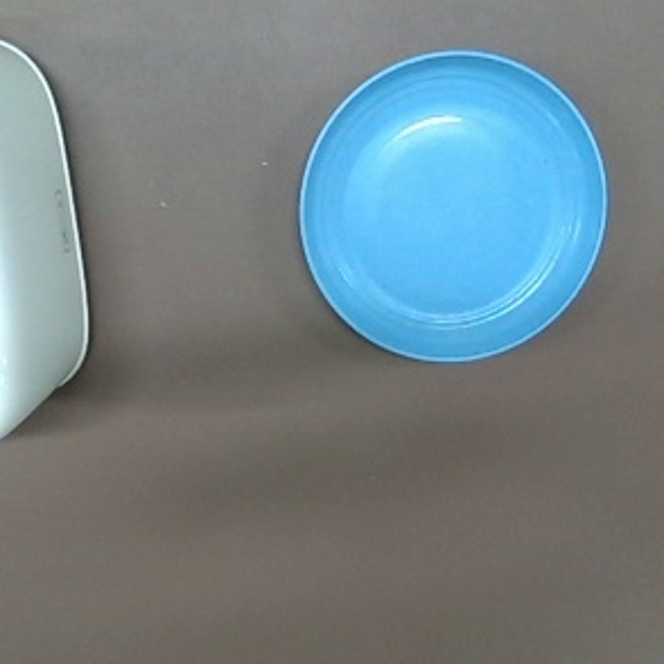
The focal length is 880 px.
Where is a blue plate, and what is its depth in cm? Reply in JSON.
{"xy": [455, 188], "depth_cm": 57.9}
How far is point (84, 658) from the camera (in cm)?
67.2
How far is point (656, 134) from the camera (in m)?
0.577
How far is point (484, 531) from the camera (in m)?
0.649
